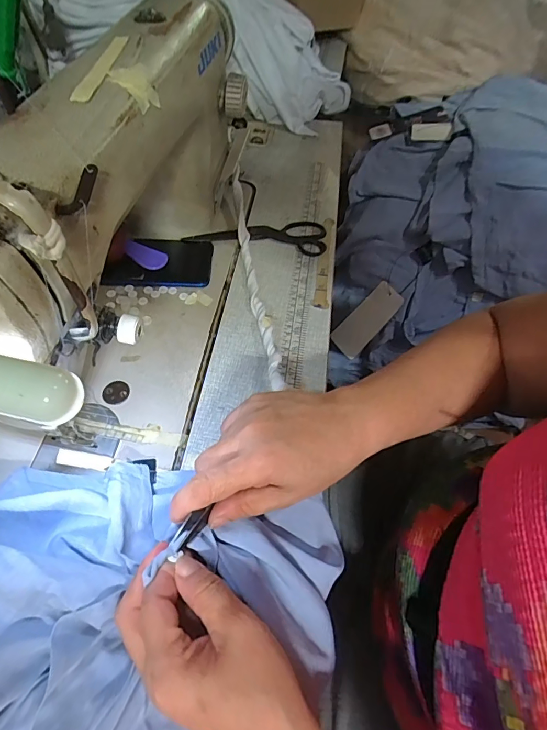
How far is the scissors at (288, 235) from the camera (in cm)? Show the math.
Opposite edges: (184, 237), (323, 253)
True span parallel to the image plane ≈ 17.4 cm
Span in pixels = √((323 − 184)² + (253 − 237)²) = 140 px
Focal length ≈ 420 px
Depth = focal length × true span ÷ span in pixels = 420 × 17.4 ÷ 140 = 52.2 cm
